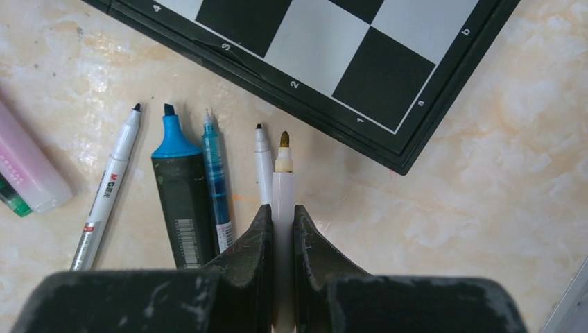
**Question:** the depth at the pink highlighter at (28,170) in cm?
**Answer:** Roughly 16.3 cm.

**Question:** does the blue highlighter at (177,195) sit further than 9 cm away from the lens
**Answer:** yes

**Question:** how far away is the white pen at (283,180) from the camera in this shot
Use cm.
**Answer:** That's 11.6 cm.

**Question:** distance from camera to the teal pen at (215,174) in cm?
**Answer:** That's 16.5 cm.

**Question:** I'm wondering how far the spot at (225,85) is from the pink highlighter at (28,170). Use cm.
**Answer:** About 11.9 cm, straight-line.

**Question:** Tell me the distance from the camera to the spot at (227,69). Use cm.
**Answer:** Depth: 13.9 cm.

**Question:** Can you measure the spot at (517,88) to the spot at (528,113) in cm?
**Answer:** Around 1.5 cm.

